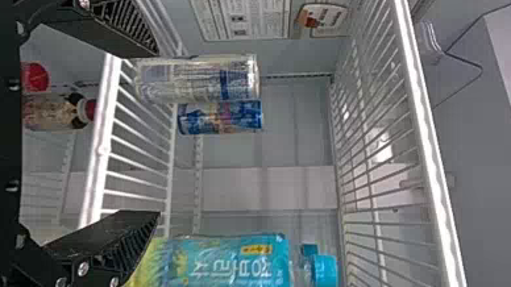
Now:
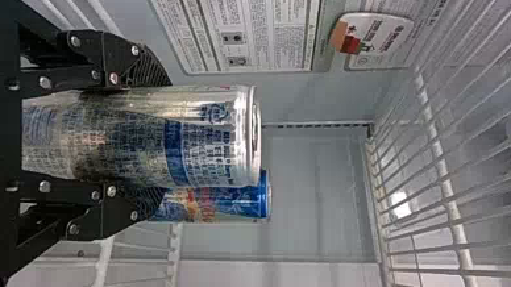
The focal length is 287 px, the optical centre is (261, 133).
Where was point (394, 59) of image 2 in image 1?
[340, 31]
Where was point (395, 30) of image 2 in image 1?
[337, 14]
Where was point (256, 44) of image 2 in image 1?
[252, 22]
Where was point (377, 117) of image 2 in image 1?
[336, 69]
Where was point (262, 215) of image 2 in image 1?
[259, 126]
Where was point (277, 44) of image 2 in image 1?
[265, 22]
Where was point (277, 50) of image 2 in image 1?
[265, 26]
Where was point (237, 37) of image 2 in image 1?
[240, 18]
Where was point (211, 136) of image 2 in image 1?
[238, 74]
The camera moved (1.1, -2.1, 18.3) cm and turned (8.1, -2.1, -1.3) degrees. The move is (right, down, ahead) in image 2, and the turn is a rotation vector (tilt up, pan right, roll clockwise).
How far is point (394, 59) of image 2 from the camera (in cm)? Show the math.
Same point in image 1: (340, 31)
Lens distortion: small
Corrected for the turn = (340, 31) rotated by (-8.1, 2.1, 1.3) degrees = (350, 76)
Disparity in x = 350 − 394 = -44 px
Pixels from centre = 350 − 261 = 89 px
Depth = (focal length × move right − pixels from centre × move ahead) / disparity = (287 × 1.1 − 89 × 18.3) / (-44) = (315.7 − 1628.7) / (-44) = -1313 / (-44) = 29.8 cm
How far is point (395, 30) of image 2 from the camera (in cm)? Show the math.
Same point in image 1: (337, 14)
Lens distortion: small
Corrected for the turn = (337, 14) rotated by (-8.1, 2.1, 1.3) degrees = (347, 60)
Disparity in x = 347 − 395 = -48 px
Pixels from centre = 347 − 261 = 86 px
Depth = (focal length × move right − pixels from centre × move ahead) / disparity = (287 × 1.1 − 86 × 18.3) / (-48) = (315.7 − 1573.8) / (-48) = -1258.1 / (-48) = 26.2 cm
